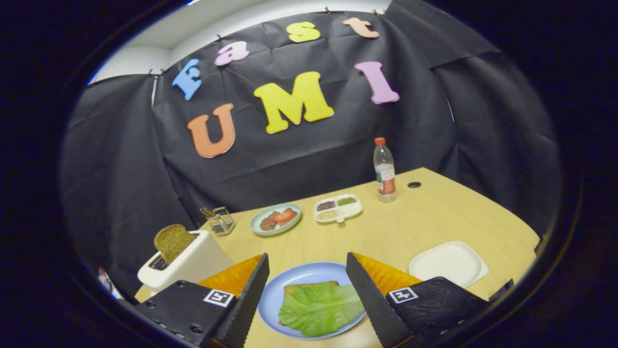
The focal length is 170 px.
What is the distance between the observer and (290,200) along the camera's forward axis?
2.944 ft

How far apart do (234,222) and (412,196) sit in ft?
2.38

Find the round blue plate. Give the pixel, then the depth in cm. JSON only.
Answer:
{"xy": [307, 276], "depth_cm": 28.5}

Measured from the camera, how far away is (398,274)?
0.271ft

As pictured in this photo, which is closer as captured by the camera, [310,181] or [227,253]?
[227,253]

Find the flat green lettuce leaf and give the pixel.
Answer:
[321,308]

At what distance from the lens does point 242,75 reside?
75.2 centimetres

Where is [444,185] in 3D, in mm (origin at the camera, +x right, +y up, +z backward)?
(489, -42, -458)

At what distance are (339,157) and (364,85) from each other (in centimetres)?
48.1

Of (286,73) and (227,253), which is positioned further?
(286,73)

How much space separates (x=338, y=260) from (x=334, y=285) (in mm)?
103

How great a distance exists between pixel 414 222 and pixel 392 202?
0.479ft

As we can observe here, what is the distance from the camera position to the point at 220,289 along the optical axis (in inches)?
2.65

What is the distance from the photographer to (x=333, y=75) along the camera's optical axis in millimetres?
750

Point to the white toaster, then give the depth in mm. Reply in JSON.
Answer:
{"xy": [189, 264], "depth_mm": 179}

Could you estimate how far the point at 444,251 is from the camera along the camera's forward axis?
212 millimetres

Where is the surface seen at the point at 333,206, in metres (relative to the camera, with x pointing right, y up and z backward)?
(0.089, -0.132, -0.592)

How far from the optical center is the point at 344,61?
71.9 centimetres

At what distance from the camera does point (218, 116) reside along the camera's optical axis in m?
0.81

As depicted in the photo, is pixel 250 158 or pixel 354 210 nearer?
pixel 354 210

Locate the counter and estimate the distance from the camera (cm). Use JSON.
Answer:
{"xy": [390, 235], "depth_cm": 35.1}
